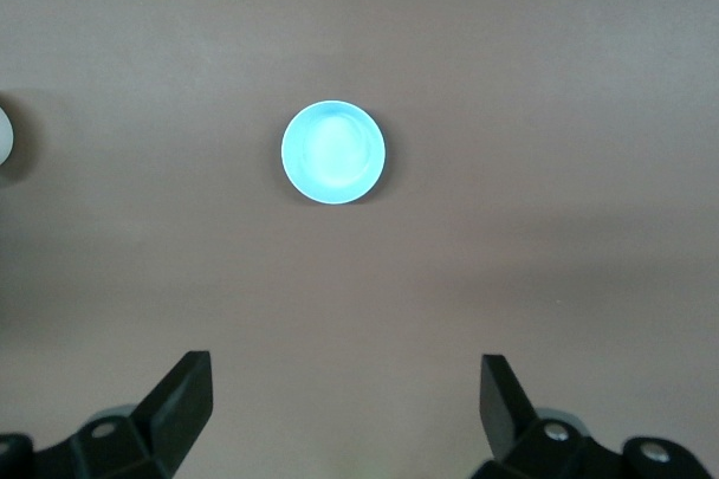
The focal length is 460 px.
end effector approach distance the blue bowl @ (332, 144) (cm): 41.6
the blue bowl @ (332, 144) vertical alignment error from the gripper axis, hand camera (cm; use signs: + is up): +7.7
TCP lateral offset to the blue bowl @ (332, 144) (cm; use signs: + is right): -4.5
